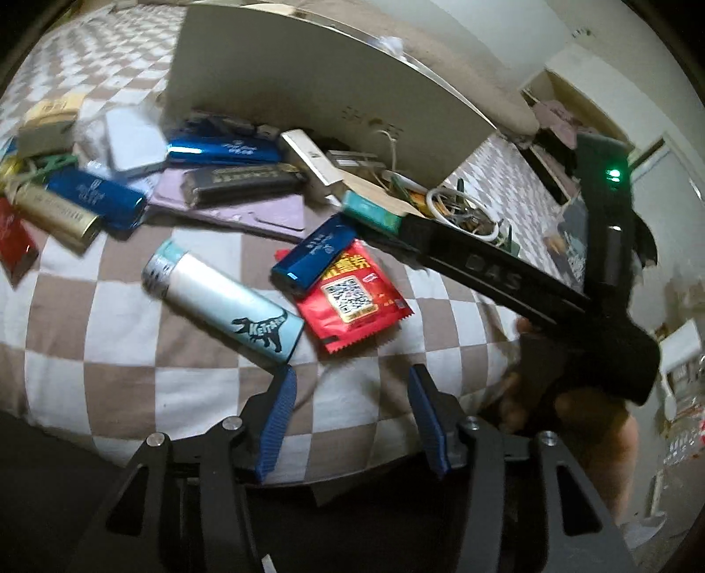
Does the surface at <397, 145> lie beyond 10 centimeters of the camera?
Options: No | Yes
=> Yes
Calculate the distance from the surface at <397, 145> to the surface at <235, 386>.
Options: 25 centimeters | 79 centimeters | 44 centimeters
=> 25 centimeters
Of the surface at <496, 195> and the surface at <393, 92>, which sits deeper in the scene?
Options: the surface at <393, 92> | the surface at <496, 195>
=> the surface at <496, 195>
